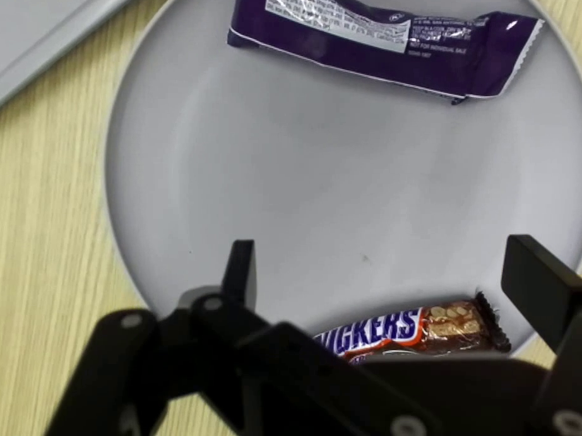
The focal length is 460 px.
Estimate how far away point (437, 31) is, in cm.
21.0
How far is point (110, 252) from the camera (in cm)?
28.9
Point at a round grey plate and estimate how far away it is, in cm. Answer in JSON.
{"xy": [380, 182], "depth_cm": 25.6}
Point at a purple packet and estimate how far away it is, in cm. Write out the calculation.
Position in the image: (450, 56)
Edge pixels: (232, 17), (521, 61)
Apparent span = √((521 − 232)² + (61 − 17)²) = 292 px
Actual span ≈ 14.4 cm
Depth = focal length × actual span / apparent span = 460 × 14.4 / 292 = 22.7 cm
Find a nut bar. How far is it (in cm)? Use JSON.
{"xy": [447, 327], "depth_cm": 24.3}
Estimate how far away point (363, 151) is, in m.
0.254
